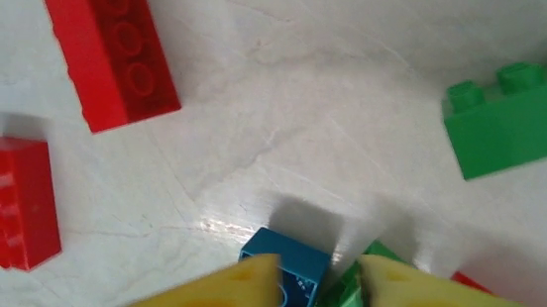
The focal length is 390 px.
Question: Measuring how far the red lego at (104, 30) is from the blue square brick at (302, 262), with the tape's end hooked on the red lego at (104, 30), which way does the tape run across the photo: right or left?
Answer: right

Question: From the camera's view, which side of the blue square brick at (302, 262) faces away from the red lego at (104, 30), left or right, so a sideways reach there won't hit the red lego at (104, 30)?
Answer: right

